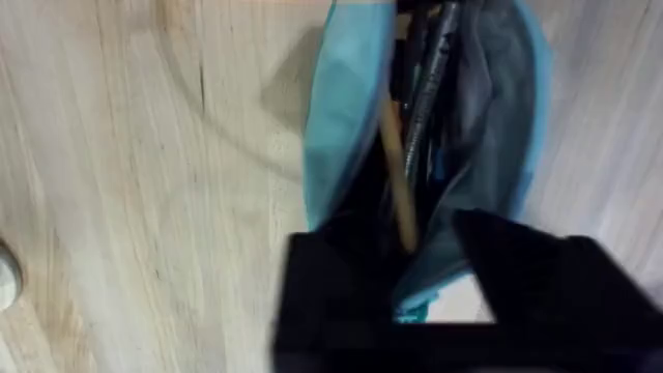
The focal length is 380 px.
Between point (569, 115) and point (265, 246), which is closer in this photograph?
point (569, 115)

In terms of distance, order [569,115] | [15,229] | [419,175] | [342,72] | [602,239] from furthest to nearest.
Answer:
[15,229] > [602,239] > [569,115] > [419,175] > [342,72]

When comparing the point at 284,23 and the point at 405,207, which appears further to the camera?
the point at 284,23

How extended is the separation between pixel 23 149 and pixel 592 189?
16.83 inches

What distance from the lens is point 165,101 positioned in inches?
10.45

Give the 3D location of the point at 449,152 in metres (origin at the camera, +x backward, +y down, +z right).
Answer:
(-0.225, -0.022, 0.072)

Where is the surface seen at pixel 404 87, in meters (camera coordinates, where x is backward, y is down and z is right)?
(-0.213, -0.058, 0.043)

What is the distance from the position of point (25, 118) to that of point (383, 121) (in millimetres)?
263

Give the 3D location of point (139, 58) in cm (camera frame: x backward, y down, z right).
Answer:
(-25.4, -8.9, -12.7)

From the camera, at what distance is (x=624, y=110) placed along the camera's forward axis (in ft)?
0.820

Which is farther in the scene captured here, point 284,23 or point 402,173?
point 284,23

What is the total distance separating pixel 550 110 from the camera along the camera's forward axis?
0.253m

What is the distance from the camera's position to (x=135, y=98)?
0.873ft

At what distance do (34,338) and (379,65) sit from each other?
43.1 centimetres

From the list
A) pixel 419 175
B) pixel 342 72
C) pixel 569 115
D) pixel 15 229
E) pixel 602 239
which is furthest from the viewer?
pixel 15 229

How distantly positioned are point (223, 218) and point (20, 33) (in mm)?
183

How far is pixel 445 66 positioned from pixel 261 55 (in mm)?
118

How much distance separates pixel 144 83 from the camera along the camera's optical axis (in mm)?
261

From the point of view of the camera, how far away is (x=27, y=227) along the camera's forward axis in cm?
32.1

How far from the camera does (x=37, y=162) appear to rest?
29.3cm

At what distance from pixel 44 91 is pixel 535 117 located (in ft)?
1.037

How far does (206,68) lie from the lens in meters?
0.254

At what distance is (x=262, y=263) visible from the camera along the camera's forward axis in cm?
32.3
